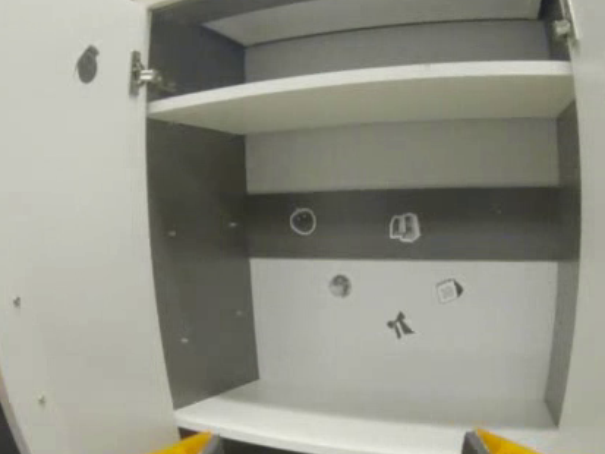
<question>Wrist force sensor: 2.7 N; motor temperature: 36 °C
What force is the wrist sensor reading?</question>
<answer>The wrist force sensor reads 2.7 N.</answer>
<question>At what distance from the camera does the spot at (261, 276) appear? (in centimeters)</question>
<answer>82.9 cm.</answer>
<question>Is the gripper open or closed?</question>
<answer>It is open.</answer>
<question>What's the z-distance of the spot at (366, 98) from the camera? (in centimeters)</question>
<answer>51.1 cm.</answer>
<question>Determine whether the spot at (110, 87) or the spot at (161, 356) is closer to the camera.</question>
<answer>The spot at (110, 87).</answer>
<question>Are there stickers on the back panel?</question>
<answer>Yes, several small stickers are on the back panel.</answer>
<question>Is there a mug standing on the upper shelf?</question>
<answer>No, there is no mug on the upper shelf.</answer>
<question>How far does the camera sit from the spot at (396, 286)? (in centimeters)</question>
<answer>75.9 cm.</answer>
